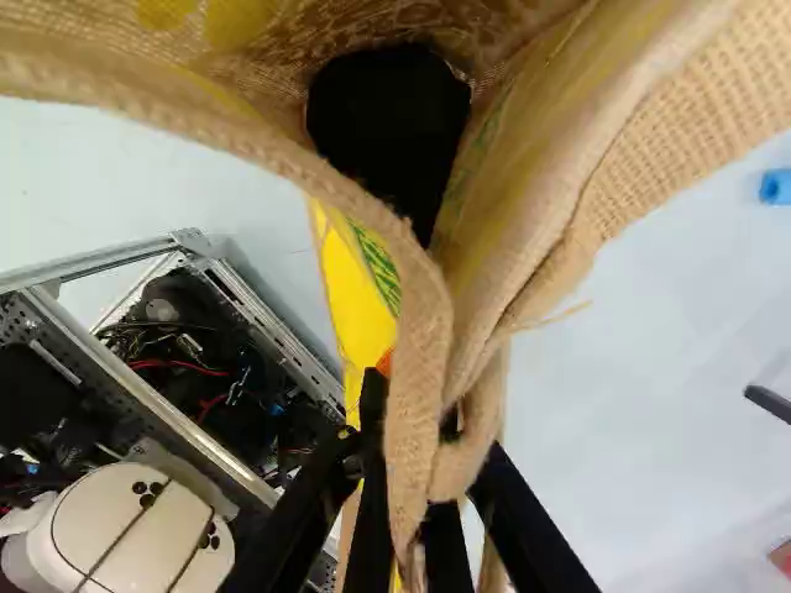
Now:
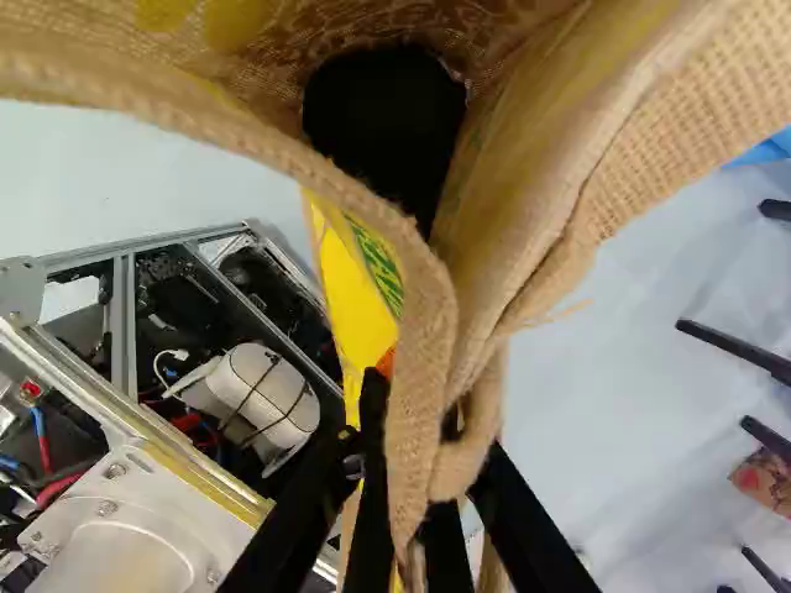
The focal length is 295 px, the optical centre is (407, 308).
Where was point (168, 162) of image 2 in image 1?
[97, 148]
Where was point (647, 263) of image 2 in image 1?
[719, 315]
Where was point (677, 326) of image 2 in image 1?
[745, 394]
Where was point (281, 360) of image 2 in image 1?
[167, 487]
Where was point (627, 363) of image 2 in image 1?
[673, 433]
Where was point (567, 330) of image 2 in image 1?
[604, 390]
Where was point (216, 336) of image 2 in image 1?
[78, 438]
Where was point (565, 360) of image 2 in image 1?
[596, 424]
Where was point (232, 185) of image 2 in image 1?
[177, 182]
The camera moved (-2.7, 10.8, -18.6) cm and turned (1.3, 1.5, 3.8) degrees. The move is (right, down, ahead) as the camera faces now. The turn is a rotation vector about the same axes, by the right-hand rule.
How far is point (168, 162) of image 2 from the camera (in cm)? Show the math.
Match in image 1: (97, 148)
Lens distortion: too large to triangulate
Estimated depth: about 69.7 cm
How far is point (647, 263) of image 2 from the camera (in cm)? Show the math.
Match in image 1: (719, 315)
Lens distortion: too large to triangulate
Estimated depth: about 79.5 cm
